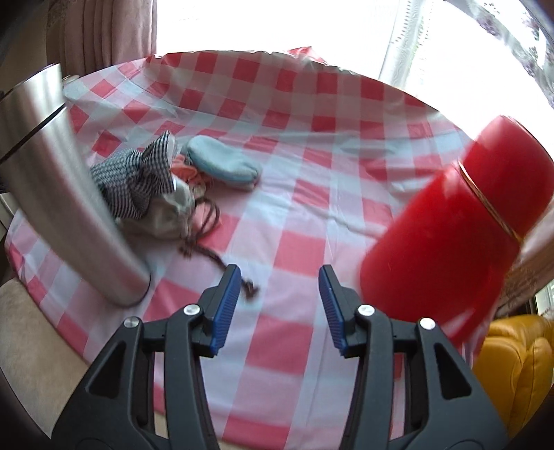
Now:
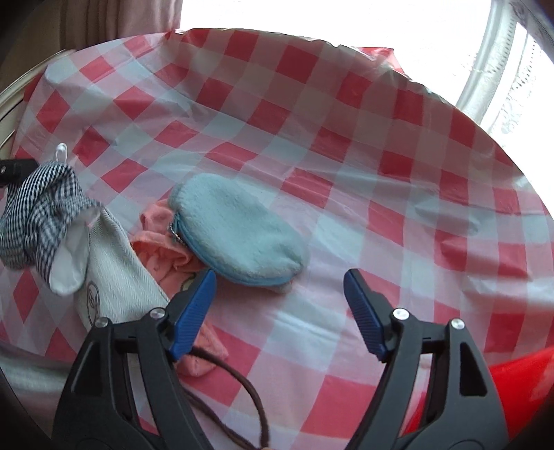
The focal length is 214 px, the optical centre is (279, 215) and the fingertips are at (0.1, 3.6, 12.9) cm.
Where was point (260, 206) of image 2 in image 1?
[231, 149]
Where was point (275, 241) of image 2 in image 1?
[241, 161]
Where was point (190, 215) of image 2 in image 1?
[196, 150]
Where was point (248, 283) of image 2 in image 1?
[228, 180]
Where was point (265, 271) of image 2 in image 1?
[237, 172]
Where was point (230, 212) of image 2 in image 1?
[216, 151]
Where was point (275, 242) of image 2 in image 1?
[241, 161]
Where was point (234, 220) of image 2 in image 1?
[219, 154]
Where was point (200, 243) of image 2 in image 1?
[203, 161]
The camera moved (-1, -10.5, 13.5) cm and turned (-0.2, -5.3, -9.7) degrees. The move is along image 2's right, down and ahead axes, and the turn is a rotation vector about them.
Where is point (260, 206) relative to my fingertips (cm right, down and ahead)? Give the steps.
In image 1: (231, 149)
Lens distortion: too large to triangulate
Depth by eye ≈ 18.5 cm
Right of the camera = (x − centre x) × depth / focal length = (260 − 279) × 18.5 / 214 = -1.6 cm
Down from the camera = (y − centre y) × depth / focal length = (206 − 215) × 18.5 / 214 = -0.8 cm
From the fingertips = (right, down, depth) − fingertips = (-1.6, -0.8, 18.5) − (0.1, 3.6, 12.9) = (-1.7, -4.4, 5.6) cm
Between the fingers? no
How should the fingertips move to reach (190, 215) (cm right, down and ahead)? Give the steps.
In image 1: (196, 150)
Lens distortion: too large to triangulate
Depth by eye ≈ 13.9 cm
Right of the camera ≈ -6.2 cm
Down from the camera ≈ 0.0 cm
From the fingertips = (right, down, depth) − fingertips = (-6.2, 0.0, 13.9) − (0.1, 3.6, 12.9) = (-6.3, -3.6, 1.0) cm
Between the fingers? no
